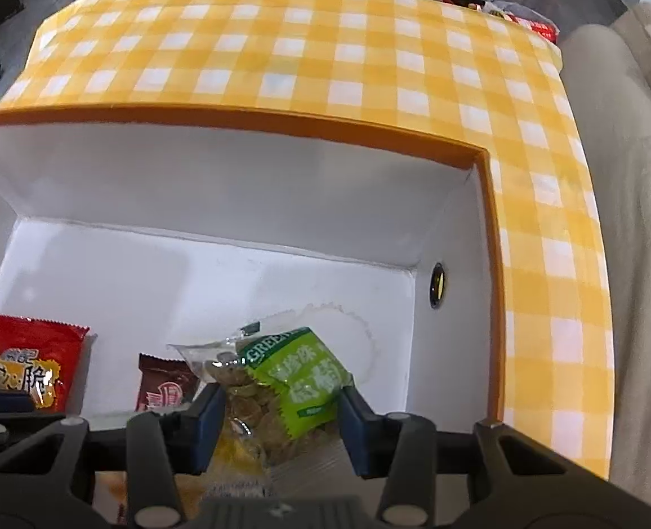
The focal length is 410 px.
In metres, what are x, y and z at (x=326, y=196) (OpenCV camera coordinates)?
(0.001, -0.033, 0.204)

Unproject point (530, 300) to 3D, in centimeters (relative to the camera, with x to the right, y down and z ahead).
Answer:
(13.8, 2.2, 26.0)

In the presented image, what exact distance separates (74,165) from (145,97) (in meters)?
0.15

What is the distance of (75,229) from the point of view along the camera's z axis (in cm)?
25.6

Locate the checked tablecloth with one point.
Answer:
[317,46]

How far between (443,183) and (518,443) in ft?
0.41

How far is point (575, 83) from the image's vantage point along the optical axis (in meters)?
0.55

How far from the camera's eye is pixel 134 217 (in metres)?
0.24

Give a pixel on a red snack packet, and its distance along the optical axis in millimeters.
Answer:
[18, 360], 190 millimeters

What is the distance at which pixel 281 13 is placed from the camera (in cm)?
38.3

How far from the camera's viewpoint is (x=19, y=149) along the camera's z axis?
183 millimetres

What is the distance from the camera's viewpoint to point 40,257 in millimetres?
245

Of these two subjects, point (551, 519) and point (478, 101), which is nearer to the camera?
point (551, 519)

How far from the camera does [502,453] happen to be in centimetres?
7.4

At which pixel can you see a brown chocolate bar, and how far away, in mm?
[165,386], 206 mm

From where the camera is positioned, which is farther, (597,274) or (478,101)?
(478,101)

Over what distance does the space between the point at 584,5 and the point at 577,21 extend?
0.978 ft

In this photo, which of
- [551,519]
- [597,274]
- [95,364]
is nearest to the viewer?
[551,519]

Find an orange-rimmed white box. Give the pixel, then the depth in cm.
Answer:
[232, 116], 16.3 cm

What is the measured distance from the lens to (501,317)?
0.13 meters

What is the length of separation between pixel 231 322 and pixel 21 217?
186 millimetres
